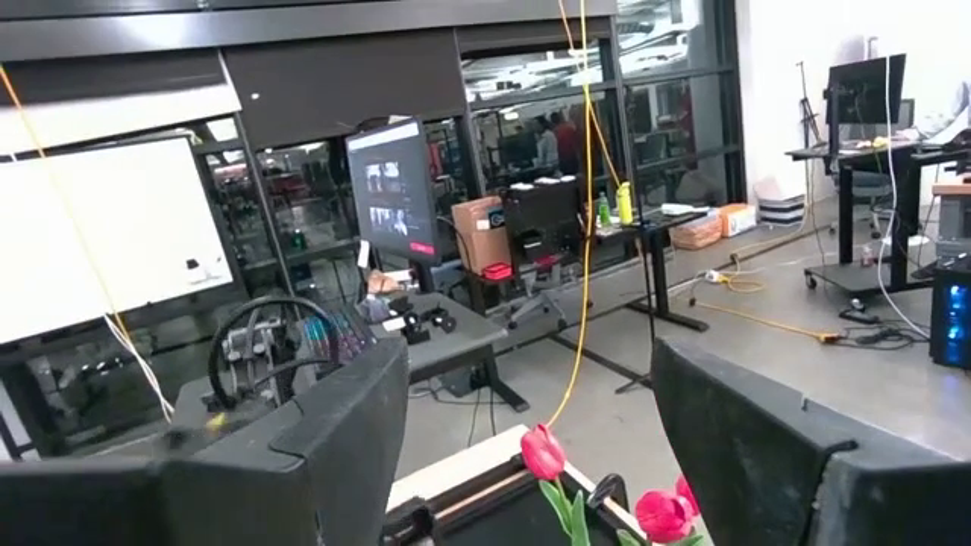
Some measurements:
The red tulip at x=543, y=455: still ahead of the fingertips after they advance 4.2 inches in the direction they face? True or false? True
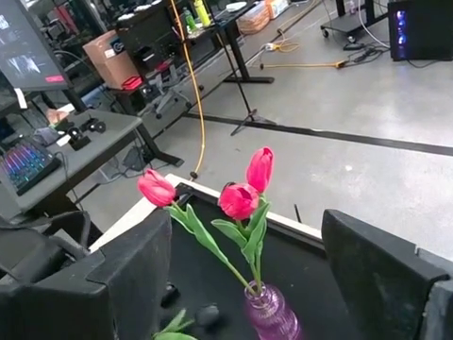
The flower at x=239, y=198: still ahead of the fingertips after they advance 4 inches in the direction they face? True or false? True
